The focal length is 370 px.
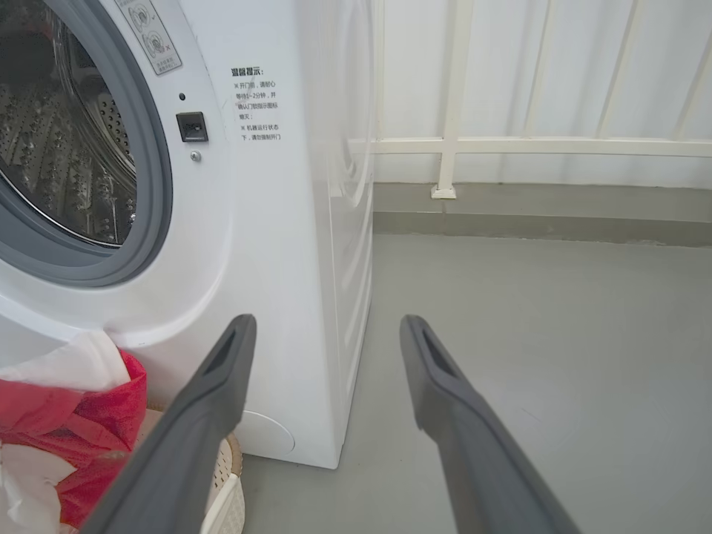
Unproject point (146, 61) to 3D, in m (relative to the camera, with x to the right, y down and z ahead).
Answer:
(-0.150, -0.147, 0.242)

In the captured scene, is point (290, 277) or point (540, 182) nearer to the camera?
point (290, 277)

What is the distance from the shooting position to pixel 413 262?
3.191 feet

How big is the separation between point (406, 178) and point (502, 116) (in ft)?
1.009

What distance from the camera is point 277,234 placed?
286 mm

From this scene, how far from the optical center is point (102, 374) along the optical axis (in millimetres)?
338

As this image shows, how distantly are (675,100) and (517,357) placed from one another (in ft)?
2.830

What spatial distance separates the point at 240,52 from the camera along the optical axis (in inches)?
8.57

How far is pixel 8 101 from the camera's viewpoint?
44.0 centimetres

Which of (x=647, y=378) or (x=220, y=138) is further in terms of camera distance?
(x=647, y=378)

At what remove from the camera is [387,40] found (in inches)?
38.42

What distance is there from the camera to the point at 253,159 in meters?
0.254

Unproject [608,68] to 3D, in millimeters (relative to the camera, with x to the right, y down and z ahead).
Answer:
(639, -505, 976)

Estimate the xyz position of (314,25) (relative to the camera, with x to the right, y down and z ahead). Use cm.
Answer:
(-2.7, -15.6, 23.1)

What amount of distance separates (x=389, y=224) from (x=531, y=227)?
0.391 m

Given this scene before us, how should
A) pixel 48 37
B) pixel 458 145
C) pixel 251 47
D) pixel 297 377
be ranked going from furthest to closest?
pixel 458 145
pixel 48 37
pixel 297 377
pixel 251 47

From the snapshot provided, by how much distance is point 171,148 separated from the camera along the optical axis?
27.6cm

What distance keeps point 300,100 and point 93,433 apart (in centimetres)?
35.8

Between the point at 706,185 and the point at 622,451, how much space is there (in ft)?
3.478

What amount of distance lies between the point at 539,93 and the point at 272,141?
1.005 meters

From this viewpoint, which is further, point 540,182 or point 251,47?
point 540,182

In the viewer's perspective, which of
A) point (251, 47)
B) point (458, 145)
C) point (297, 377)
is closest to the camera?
point (251, 47)

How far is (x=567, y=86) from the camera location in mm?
1008
